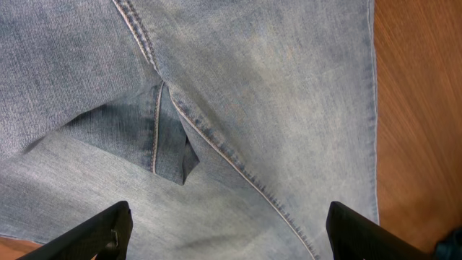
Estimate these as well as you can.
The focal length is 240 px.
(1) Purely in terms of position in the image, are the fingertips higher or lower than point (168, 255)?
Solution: Higher.
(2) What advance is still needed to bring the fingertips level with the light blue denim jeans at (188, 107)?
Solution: 13.2 centimeters.
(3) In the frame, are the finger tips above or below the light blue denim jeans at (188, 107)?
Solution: Below.
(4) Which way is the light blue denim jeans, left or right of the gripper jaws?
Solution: Left.
